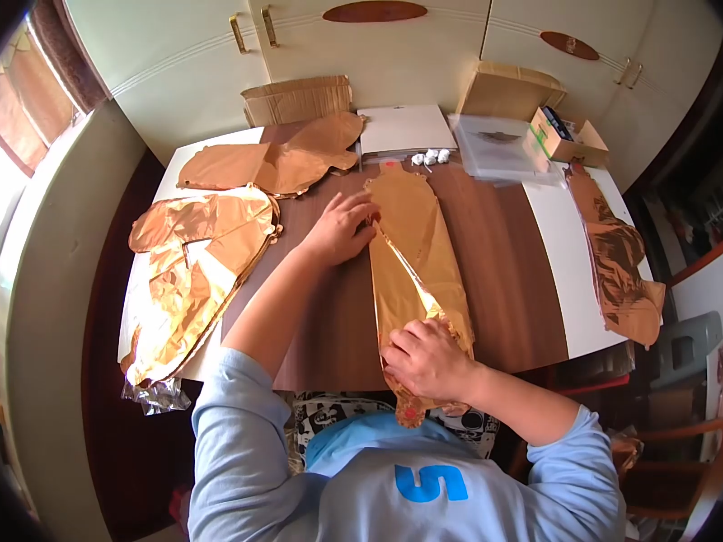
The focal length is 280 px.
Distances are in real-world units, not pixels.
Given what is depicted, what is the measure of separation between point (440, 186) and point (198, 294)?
46.9 cm

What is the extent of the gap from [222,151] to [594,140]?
0.928 m

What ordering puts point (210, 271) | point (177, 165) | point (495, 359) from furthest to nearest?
point (177, 165) > point (210, 271) > point (495, 359)

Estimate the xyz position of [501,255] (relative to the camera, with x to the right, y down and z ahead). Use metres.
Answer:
(0.233, -0.025, 0.423)

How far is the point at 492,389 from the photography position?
29.0 centimetres

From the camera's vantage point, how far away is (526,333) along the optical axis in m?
0.369

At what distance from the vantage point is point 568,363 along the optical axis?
51.8 cm

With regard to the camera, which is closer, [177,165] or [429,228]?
[429,228]

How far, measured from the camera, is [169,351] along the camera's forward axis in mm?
370

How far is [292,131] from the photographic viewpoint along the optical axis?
57.3 cm

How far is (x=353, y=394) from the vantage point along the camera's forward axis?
0.593m

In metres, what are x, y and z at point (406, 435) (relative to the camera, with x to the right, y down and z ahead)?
(0.077, 0.293, 0.428)

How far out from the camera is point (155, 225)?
48.9cm

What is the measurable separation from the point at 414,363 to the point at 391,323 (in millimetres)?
85

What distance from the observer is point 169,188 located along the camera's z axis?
535 millimetres

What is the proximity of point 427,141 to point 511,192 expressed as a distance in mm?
199

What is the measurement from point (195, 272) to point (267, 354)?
10.10 inches

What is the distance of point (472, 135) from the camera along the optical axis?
1.735 ft

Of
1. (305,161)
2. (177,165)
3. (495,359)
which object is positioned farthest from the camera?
(177,165)

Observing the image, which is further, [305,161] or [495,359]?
[305,161]

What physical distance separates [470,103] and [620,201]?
46.0 centimetres

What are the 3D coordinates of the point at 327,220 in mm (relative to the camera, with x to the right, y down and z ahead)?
(-49, -72, 395)
